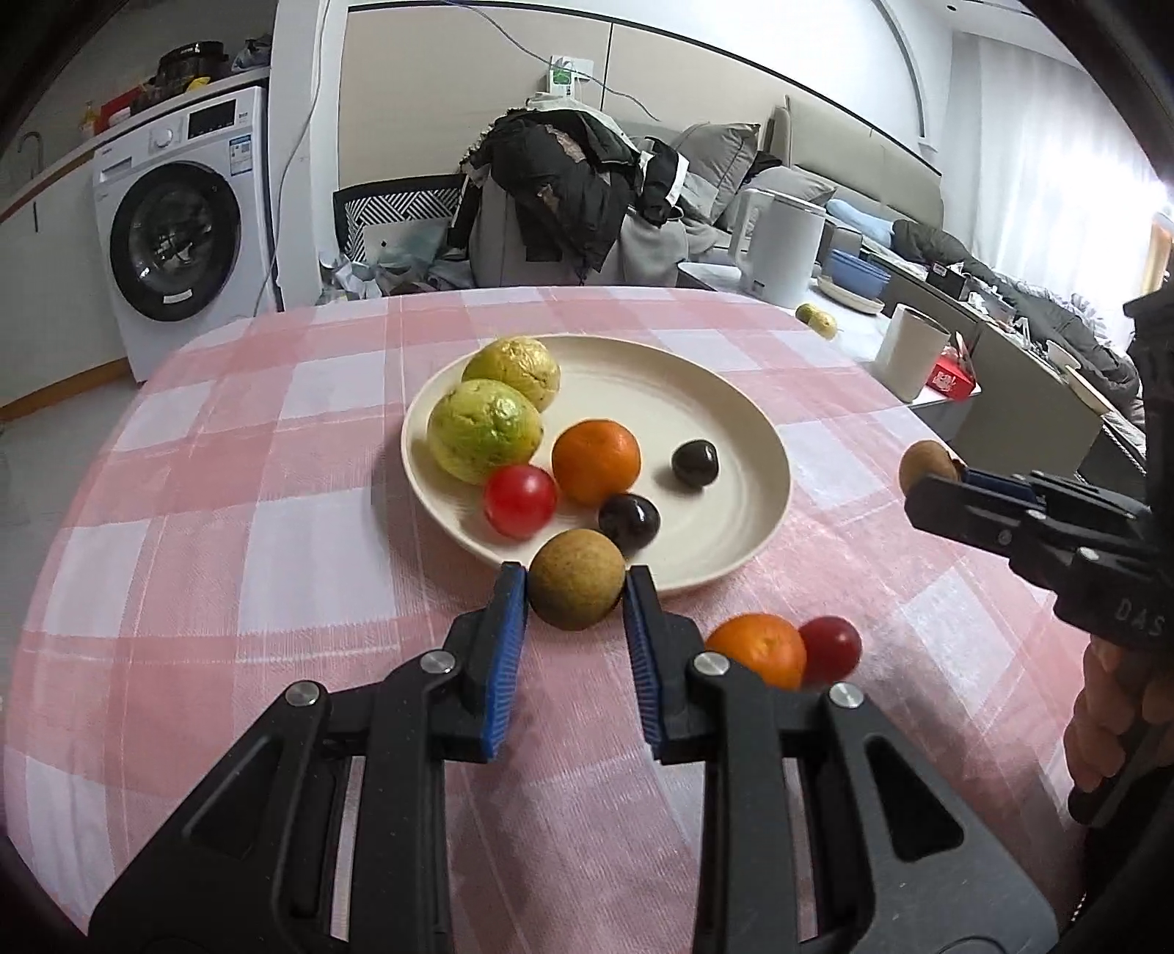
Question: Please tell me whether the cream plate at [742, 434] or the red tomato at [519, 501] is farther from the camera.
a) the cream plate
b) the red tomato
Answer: a) the cream plate

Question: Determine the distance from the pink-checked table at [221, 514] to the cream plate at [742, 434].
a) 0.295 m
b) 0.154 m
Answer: a) 0.295 m

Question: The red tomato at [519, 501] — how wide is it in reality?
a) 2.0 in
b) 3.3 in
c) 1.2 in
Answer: c) 1.2 in

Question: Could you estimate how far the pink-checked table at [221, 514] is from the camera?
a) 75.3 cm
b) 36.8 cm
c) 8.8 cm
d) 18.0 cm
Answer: d) 18.0 cm

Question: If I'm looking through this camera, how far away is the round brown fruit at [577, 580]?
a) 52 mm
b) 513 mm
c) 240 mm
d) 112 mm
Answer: d) 112 mm

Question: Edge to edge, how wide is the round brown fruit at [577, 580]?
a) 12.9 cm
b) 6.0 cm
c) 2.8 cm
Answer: c) 2.8 cm

